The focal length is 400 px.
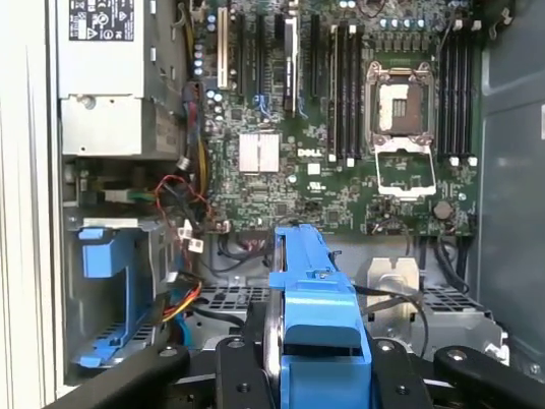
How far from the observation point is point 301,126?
0.454 meters

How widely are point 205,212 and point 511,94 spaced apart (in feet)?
1.103

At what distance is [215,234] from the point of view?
0.474 metres

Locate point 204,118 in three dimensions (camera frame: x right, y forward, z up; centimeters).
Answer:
(-7.6, 45.2, 9.7)

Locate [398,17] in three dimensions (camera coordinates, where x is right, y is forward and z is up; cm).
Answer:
(14.0, 44.5, 20.9)

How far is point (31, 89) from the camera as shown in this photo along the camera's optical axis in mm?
474

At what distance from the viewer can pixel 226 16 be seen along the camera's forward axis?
17.10 inches

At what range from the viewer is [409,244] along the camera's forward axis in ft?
1.566

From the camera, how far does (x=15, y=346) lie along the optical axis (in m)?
0.493

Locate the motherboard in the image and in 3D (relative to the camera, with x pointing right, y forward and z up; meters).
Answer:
(351,130), at (0.088, 0.453, 0.083)

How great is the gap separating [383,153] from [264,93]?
0.151m

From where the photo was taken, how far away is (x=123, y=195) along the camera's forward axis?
1.234ft

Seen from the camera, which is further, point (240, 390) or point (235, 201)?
point (235, 201)

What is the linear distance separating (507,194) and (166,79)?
35.3cm

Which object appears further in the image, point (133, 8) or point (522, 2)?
point (522, 2)

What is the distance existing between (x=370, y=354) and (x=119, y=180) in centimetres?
34.5

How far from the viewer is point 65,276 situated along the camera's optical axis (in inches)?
12.96

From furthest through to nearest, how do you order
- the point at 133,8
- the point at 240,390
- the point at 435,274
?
the point at 435,274, the point at 133,8, the point at 240,390
